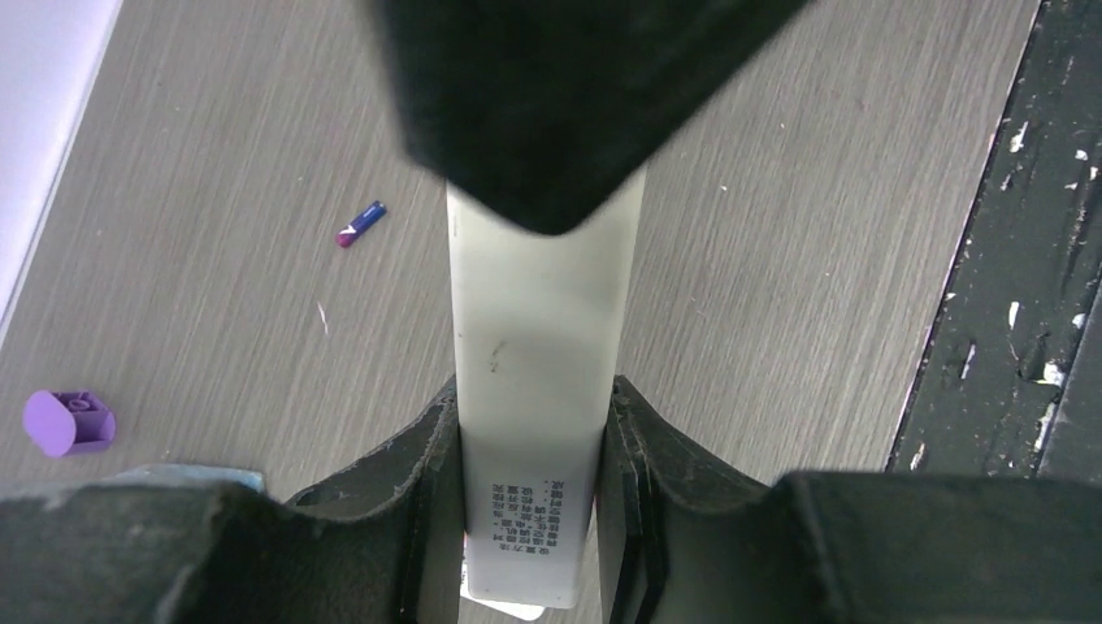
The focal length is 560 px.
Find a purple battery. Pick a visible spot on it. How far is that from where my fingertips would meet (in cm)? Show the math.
Where the fingertips would meet: pixel (538, 383), depth ~ 14.9 cm
Purple battery: pixel (365, 220), depth ~ 40.3 cm
Ahead = object depth - fingertip depth = 40.3 - 14.9 = 25.4 cm
Right of the fingertips ~ -13.0 cm
Down from the fingertips ~ -8.5 cm
Distance = sqrt(ahead**2 + right**2 + down**2) = sqrt(25.4**2 + (-13.0)**2 + (-8.5)**2) = 29.8 cm
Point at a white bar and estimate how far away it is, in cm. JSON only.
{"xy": [537, 285], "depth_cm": 10.0}
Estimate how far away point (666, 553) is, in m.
0.068
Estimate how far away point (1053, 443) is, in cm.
27.4
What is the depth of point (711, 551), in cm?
5.3
